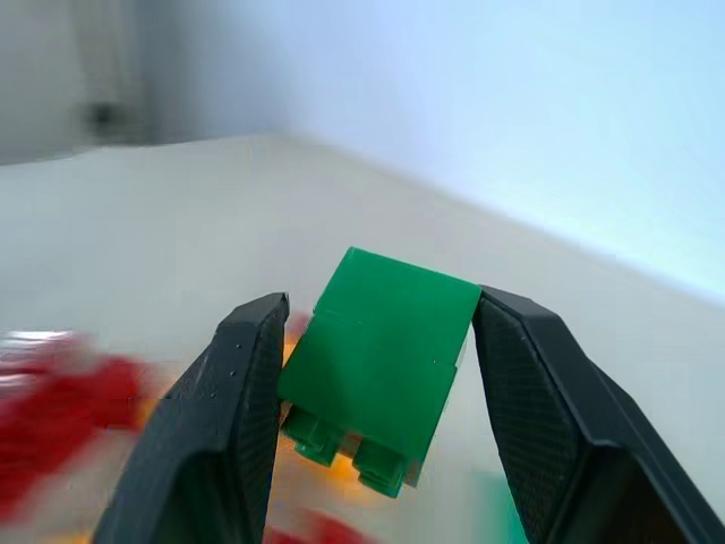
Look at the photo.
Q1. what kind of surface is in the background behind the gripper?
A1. Plain, pale flat surface

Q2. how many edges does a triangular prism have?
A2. Nine edges

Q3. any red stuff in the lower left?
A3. Yes, blurry red pieces

Q4. Compute the depth of the spot at pixel (527, 311) in camera coordinates. I need it in inches. Return JSON.
A4. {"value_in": 3.2}

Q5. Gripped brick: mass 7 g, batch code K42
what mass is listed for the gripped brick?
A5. The gripped brick's listed mass is 7 g.

Q6. Camera-to-spot at pixel (230, 365) range in inches? Return JSON.
A6. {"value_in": 2.7}

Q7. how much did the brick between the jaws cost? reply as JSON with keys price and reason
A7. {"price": null, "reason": "can't tell the cost from a photo"}

